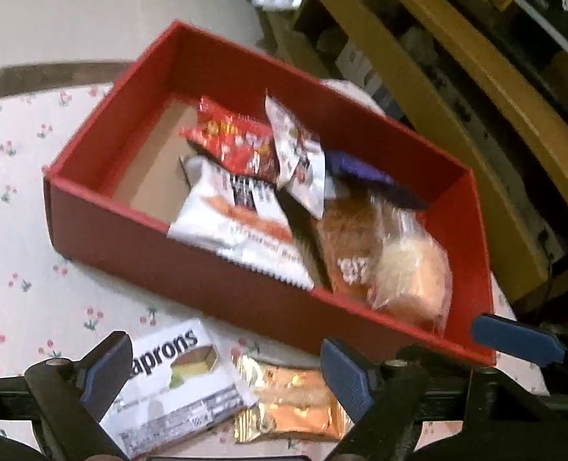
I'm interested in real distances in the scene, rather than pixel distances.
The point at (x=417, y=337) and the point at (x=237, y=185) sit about 5.6 inches from each other.
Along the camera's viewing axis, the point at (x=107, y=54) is 30.5 inches out.
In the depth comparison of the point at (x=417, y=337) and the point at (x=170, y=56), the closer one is the point at (x=417, y=337).
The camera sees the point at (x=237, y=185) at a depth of 10.2 inches.
